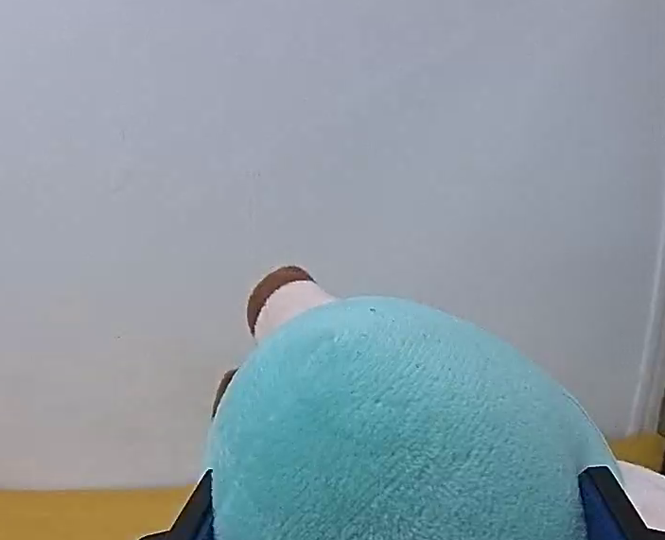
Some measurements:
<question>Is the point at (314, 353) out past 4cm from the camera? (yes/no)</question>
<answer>Yes</answer>
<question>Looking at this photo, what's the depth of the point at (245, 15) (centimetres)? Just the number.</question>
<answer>70.2</answer>
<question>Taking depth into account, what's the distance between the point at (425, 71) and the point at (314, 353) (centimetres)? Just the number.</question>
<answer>71.9</answer>
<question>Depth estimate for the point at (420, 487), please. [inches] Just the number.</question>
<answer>3.5</answer>
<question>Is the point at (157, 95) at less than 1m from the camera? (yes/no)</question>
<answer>Yes</answer>
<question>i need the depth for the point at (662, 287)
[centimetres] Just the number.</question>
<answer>88.3</answer>
